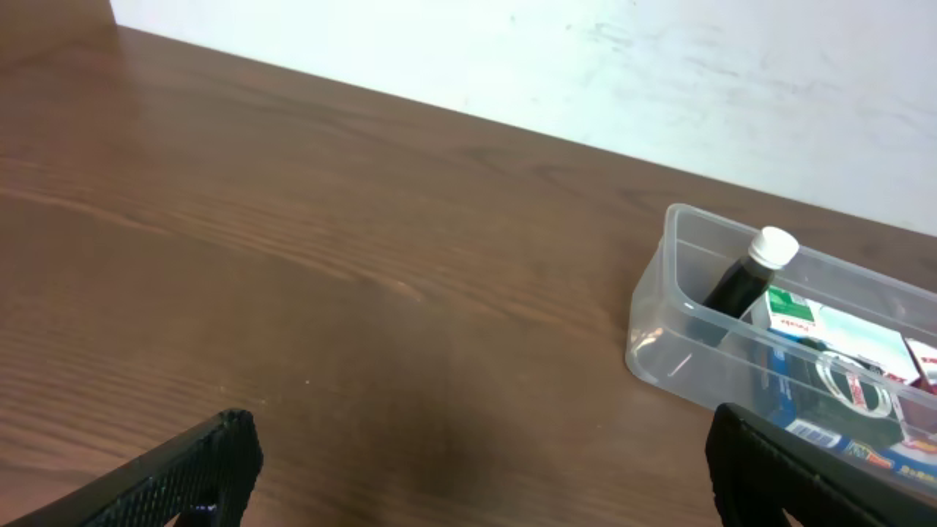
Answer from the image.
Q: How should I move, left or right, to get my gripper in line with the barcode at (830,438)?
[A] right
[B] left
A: A
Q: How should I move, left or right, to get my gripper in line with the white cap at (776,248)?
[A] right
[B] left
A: A
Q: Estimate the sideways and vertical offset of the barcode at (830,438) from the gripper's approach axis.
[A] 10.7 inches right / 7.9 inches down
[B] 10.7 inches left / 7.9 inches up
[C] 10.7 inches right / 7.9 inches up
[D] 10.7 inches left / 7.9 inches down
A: A
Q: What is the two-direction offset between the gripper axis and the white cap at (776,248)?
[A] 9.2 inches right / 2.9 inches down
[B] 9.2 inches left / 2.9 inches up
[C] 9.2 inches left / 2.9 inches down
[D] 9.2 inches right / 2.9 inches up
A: A
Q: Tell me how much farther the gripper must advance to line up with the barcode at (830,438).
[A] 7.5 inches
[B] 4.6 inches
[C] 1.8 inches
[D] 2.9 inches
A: A
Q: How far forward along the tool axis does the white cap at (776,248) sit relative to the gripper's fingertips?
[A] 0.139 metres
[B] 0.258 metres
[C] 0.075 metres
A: B
